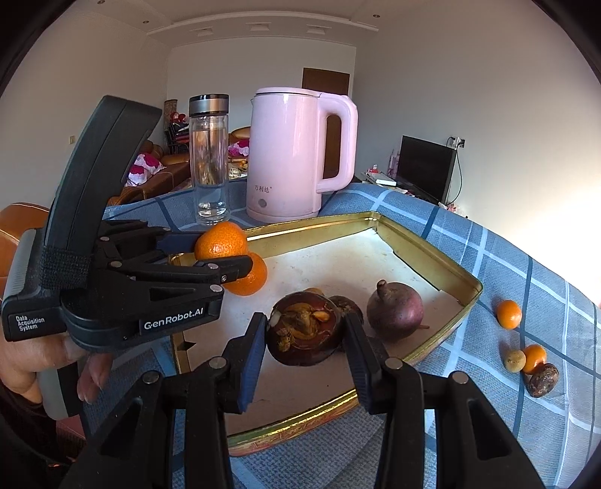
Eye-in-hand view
Query: In this picture, how far from the camera is the surface at (x=286, y=288)?
Result: 24.0 centimeters
Query: Locate the gold-rimmed tray and estimate the distance from the camera (centimetres).
Result: (x=432, y=260), 25.7 centimeters
Query: Is there a dark brown mangosteen in view? (yes/no)
Result: Yes
Query: Locate a purple fruit and estimate the distance from the camera (centimetres).
Result: (x=395, y=309), 17.1 centimeters
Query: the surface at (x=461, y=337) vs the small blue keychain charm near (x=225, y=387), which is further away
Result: I can't find the small blue keychain charm in this picture.
